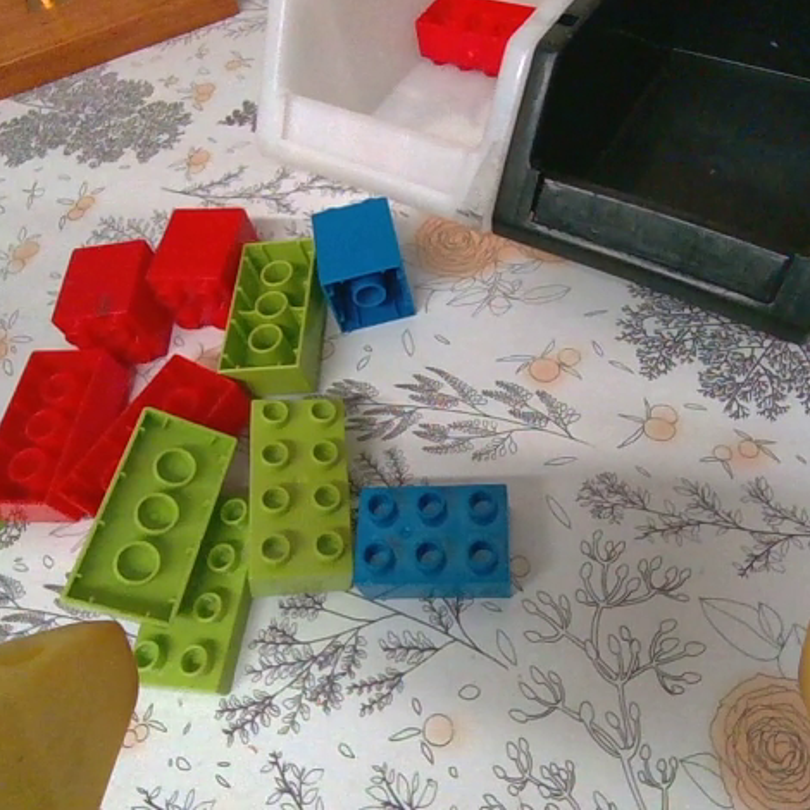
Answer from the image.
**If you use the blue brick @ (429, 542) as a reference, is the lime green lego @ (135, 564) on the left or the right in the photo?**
left

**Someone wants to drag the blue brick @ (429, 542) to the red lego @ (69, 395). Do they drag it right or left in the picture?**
left

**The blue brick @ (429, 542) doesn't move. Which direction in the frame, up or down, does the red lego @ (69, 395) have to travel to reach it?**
down

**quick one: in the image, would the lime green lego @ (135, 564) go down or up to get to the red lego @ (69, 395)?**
up

